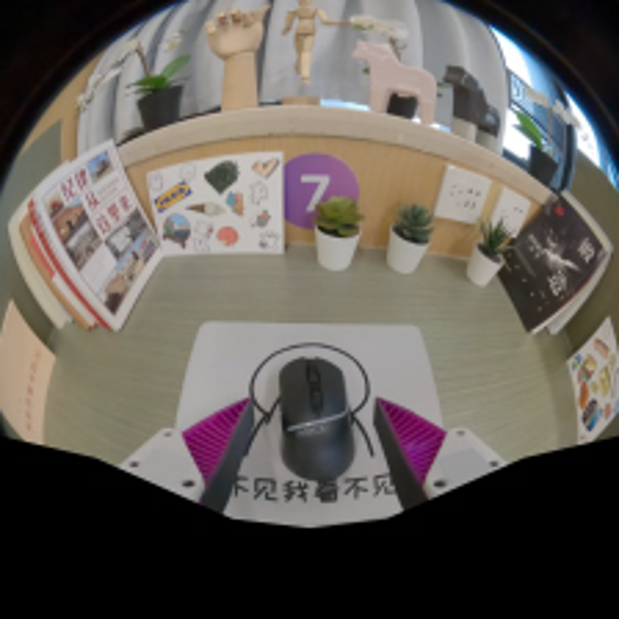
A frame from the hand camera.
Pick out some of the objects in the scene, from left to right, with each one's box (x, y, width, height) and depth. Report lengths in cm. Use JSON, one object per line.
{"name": "sticker sheet", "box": [146, 152, 139, 102], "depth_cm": 29.9}
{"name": "white mouse pad", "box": [177, 323, 265, 205], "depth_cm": 23.9}
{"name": "black computer mouse", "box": [279, 359, 75, 122], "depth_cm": 16.7}
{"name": "potted succulent plant", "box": [315, 196, 47, 75], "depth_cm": 28.5}
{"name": "potted succulent plant", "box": [387, 204, 47, 70], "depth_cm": 29.5}
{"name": "white wall socket", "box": [434, 166, 58, 58], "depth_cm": 27.7}
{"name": "potted succulent plant", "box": [467, 218, 44, 69], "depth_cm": 29.1}

